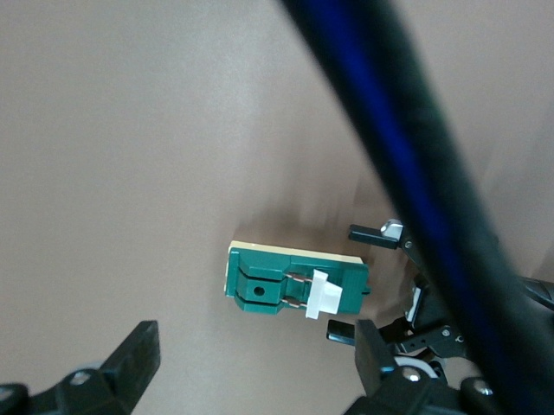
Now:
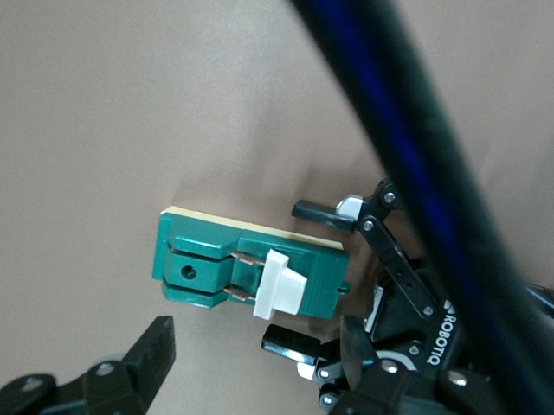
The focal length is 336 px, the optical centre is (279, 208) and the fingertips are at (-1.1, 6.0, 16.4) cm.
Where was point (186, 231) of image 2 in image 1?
[254, 261]
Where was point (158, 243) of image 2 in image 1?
[229, 270]
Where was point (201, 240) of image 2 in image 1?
[267, 267]
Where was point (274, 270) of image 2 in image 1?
[319, 284]
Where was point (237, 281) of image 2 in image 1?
[290, 293]
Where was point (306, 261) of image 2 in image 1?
[339, 275]
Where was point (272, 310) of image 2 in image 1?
[319, 312]
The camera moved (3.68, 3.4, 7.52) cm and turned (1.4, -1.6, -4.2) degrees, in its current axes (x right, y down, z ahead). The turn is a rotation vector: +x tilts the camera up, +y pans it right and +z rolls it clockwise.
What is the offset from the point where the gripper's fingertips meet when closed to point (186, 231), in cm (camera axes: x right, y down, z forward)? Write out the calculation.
In image 1: (254, 261)
Lens distortion: small
With the camera's turn undone = (254, 261) rotated by (-1.4, 1.6, 4.2) degrees = (259, 268)
Parallax in x = 259 − 186 = 73 px
Pixels from centre = 259 − 279 = -20 px
Depth = (focal length × move right − pixels from centre × move ahead) ÷ parallax = (336 × 3.68 − (-20) × 7.52) ÷ 73 = (1236.48 − (-150.4)) ÷ 73 = 1386.88 ÷ 73 = 19.0 cm
Right of the camera = (x − centre x) × depth ÷ focal length = (186 − 279) × 19.0 ÷ 336 = -5.3 cm
Down from the camera = (y − centre y) × depth ÷ focal length = (231 − 208) × 19.0 ÷ 336 = 1.3 cm
Offset = (right, down, depth) − fingertips = (-5.3, 1.3, 19.0) − (-1.1, 6.0, 16.4) = (-4.2, -4.7, 2.6) cm
Between the fingers? no
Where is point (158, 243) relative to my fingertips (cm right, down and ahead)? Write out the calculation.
In image 1: (229, 270)
Lens distortion: small
With the camera's turn undone = (229, 270) rotated by (-1.4, 1.6, 4.2) degrees = (234, 275)
Parallax in x = 234 − 158 = 76 px
Pixels from centre = 234 − 279 = -45 px
Depth = (focal length × move right − pixels from centre × move ahead) ÷ parallax = (336 × 3.68 − (-45) × 7.52) ÷ 76 = (1236.48 − (-338.4)) ÷ 76 = 1574.88 ÷ 76 = 20.7 cm
Right of the camera = (x − centre x) × depth ÷ focal length = (158 − 279) × 20.7 ÷ 336 = -7.5 cm
Down from the camera = (y − centre y) × depth ÷ focal length = (243 − 208) × 20.7 ÷ 336 = 2.2 cm
Offset = (right, down, depth) − fingertips = (-7.5, 2.2, 20.7) − (-1.1, 6.0, 16.4) = (-6.4, -3.8, 4.3) cm
Between the fingers? no
